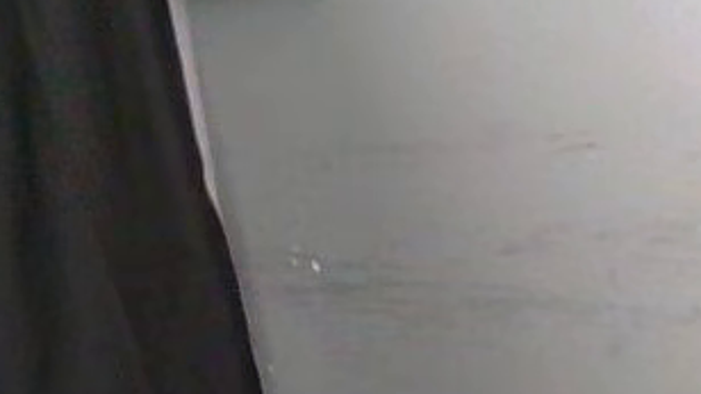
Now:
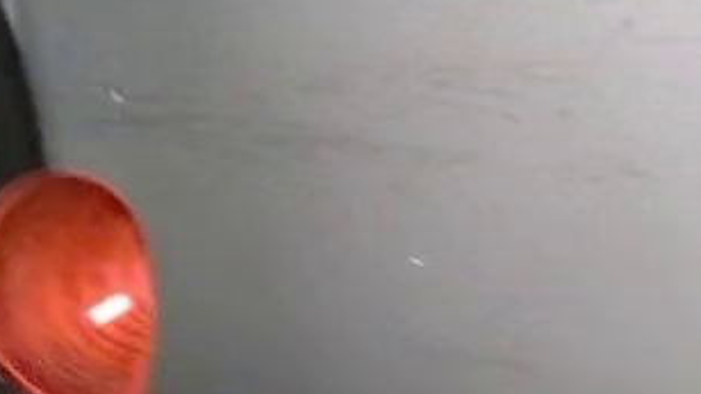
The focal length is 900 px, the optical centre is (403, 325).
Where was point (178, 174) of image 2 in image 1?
[379, 339]
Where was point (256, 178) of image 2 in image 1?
[460, 343]
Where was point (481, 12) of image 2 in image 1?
out of view
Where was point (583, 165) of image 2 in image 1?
out of view
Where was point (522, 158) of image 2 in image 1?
out of view
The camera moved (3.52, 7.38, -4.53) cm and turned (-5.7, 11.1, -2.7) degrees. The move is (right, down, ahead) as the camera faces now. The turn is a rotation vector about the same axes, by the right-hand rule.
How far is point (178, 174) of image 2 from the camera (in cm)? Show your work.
In image 1: (379, 339)
Lens distortion: small
Without the rotation = (379, 339) rotated by (5.7, -11.1, 2.7) degrees = (202, 243)
Parallax in y = 243 - 174 = 69 px
Pixels from centre = 243 - 325 = -82 px
Depth = (focal length × move down - pixels from centre × move ahead) / parallax = (900 × 7.38 - (-82) × (-4.53)) / 69 = (6642 - 371.46) / 69 = 6270.54 / 69 = 90.9 cm
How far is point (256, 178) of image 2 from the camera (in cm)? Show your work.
In image 1: (460, 343)
Lens distortion: small
Without the rotation = (460, 343) rotated by (5.7, -11.1, 2.7) degrees = (286, 251)
Parallax in y = 251 - 178 = 73 px
Pixels from centre = 251 - 325 = -74 px
Depth = (focal length × move down - pixels from centre × move ahead) / parallax = (900 × 7.38 - (-74) × (-4.53)) / 73 = (6642 - 335.22) / 73 = 6306.78 / 73 = 86.4 cm
